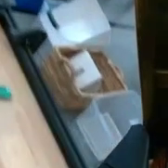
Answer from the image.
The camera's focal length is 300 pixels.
> Depth estimate for the point at (6,145), please. I need it in m. Roughly is fine. Digits only.
0.4
> Need depth of the point at (86,32) from the camera. I need it in m. Roughly is fine. Digits only.
1.9
> How far from the camera would you say the point at (126,20) is in m? Roughly is fine. Digits only.
3.1
